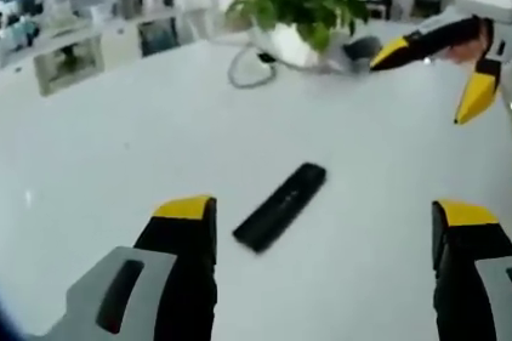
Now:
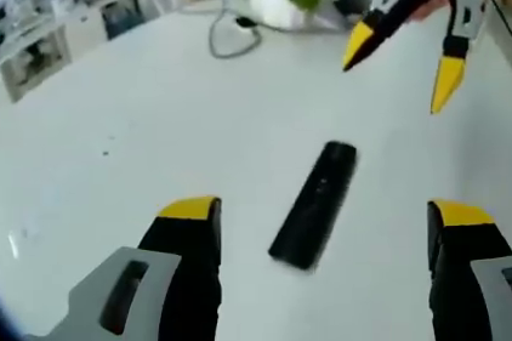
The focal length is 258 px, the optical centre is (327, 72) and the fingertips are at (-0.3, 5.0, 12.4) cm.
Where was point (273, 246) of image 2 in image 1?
[239, 229]
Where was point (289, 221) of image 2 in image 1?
[260, 211]
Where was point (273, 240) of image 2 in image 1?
[240, 224]
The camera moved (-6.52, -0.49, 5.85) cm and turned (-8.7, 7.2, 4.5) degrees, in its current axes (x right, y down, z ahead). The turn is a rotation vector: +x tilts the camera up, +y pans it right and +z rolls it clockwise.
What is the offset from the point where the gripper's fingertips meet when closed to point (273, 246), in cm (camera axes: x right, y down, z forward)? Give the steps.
In image 1: (239, 229)
Lens distortion: too large to triangulate
Depth by eye ≈ 17.6 cm
Right of the camera ≈ -4.5 cm
Down from the camera ≈ 14.5 cm
From the fingertips = (right, down, depth) - fingertips = (-4.5, 14.5, 17.6) - (-0.3, 5.0, 12.4) = (-4.2, 9.5, 5.2) cm
Between the fingers? no
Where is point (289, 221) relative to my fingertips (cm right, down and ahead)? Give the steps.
In image 1: (260, 211)
Lens distortion: too large to triangulate
Depth by eye ≈ 19.9 cm
Right of the camera ≈ -3.4 cm
Down from the camera ≈ 13.1 cm
From the fingertips = (right, down, depth) - fingertips = (-3.4, 13.1, 19.9) - (-0.3, 5.0, 12.4) = (-3.1, 8.1, 7.5) cm
Between the fingers? no
